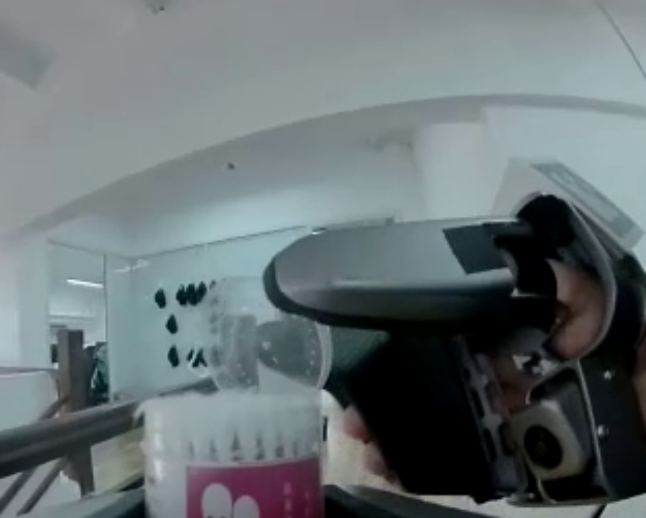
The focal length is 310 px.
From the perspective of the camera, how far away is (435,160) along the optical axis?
2593mm

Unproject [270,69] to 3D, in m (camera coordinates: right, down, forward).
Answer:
(-0.220, -0.989, 1.573)

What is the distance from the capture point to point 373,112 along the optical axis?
1486mm

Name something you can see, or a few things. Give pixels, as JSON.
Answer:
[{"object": "lid", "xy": [263, 349]}]

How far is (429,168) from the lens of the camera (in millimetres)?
2817

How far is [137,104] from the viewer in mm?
1709

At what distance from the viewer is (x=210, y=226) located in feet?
11.82

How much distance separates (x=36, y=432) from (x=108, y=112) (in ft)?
6.97

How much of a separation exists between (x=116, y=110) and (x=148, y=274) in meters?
2.42

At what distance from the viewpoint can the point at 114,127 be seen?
5.629ft

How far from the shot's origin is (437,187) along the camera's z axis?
263.6 centimetres

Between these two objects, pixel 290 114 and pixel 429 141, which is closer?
pixel 290 114

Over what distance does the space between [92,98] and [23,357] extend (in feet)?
7.68

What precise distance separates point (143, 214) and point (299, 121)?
3.12 m

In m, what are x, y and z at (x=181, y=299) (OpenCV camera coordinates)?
(-1.678, 0.440, 3.466)

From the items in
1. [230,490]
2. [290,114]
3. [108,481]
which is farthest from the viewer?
[108,481]

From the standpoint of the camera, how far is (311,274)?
0.10 m

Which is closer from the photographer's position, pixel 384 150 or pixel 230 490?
pixel 230 490
